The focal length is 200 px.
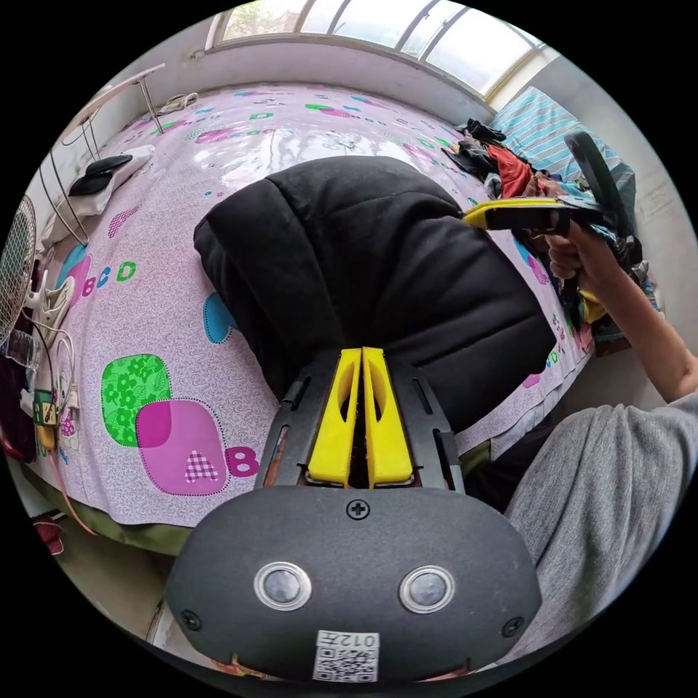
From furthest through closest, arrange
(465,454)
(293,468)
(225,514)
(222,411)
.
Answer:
(465,454), (222,411), (293,468), (225,514)

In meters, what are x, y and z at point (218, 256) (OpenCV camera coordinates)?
(-0.155, -0.115, 0.191)

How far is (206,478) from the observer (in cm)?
18.6

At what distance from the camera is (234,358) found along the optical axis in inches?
8.98

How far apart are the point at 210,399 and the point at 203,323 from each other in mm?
97

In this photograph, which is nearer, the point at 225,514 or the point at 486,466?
the point at 225,514

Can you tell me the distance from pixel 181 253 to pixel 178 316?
0.112 meters

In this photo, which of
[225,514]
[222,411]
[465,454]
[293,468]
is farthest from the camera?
[465,454]

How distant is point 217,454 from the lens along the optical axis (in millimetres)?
198

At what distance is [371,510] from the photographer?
47mm

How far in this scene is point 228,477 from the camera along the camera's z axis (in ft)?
0.641

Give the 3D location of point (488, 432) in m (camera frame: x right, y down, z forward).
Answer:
(0.254, 0.142, 0.314)

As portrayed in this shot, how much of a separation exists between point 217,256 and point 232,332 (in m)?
0.096

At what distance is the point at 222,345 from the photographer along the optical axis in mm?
226

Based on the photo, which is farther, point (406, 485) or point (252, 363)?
point (252, 363)

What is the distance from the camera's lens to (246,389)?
0.225 metres

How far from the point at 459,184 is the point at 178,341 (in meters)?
0.911

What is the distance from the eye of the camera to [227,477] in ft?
0.638

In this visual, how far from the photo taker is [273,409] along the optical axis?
22.8 centimetres

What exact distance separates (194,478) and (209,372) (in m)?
0.137

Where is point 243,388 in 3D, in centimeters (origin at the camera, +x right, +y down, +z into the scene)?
(-13.1, 4.0, 22.4)

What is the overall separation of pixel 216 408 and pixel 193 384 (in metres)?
0.043
